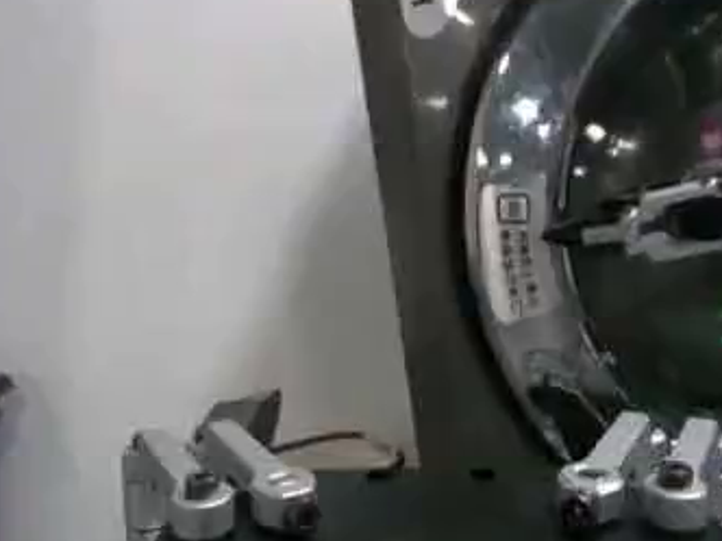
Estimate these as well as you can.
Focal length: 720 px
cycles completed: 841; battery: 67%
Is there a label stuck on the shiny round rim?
Yes, a pale label with dark markings is on the rim.

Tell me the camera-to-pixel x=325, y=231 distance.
1.39 m

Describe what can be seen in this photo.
A grey machine with a round, dark glass door and a shiny rim fills the right side, next to a plain white surface on the left. Silver metal gripper parts are visible along the bottom edge, and another silver mechanical part with a dark pointed tip reaches in from the right.

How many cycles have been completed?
841 cycles have been completed.

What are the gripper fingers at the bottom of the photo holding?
They don't appear to be holding anything.

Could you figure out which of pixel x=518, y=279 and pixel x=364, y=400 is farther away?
pixel x=364, y=400

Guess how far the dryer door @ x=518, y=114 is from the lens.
0.52 m

